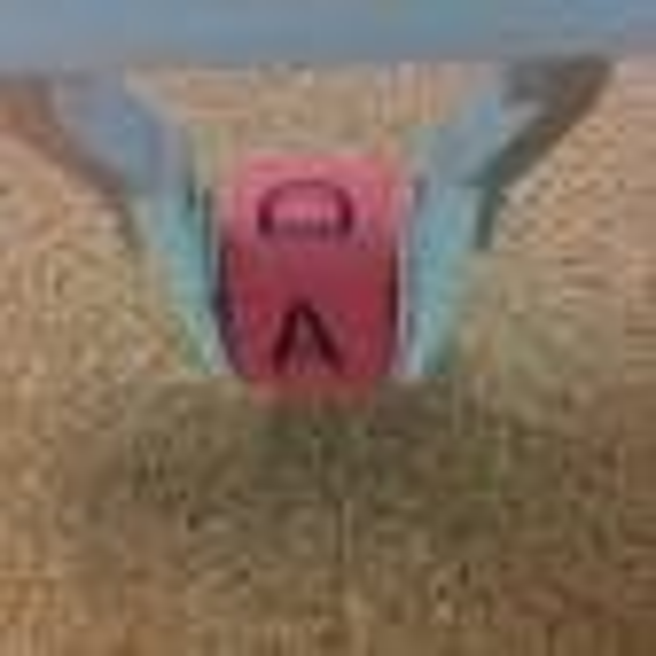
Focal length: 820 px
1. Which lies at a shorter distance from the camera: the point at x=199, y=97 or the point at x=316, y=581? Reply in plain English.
The nearer to the camera, of the point at x=199, y=97 and the point at x=316, y=581, is the point at x=316, y=581.
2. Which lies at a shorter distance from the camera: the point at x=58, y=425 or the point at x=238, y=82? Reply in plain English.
The nearer to the camera, of the point at x=58, y=425 and the point at x=238, y=82, is the point at x=58, y=425.
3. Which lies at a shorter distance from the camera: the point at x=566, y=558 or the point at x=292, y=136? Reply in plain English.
The nearer to the camera, of the point at x=566, y=558 and the point at x=292, y=136, is the point at x=566, y=558.
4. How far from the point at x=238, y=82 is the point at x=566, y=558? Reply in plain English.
The 3D distance between the point at x=566, y=558 and the point at x=238, y=82 comes to 206mm.
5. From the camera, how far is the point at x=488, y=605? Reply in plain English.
The z-distance from the camera to the point at x=488, y=605 is 172mm.
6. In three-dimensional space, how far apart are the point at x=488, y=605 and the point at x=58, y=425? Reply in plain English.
distance from the point at x=488, y=605 to the point at x=58, y=425 is roughly 110mm
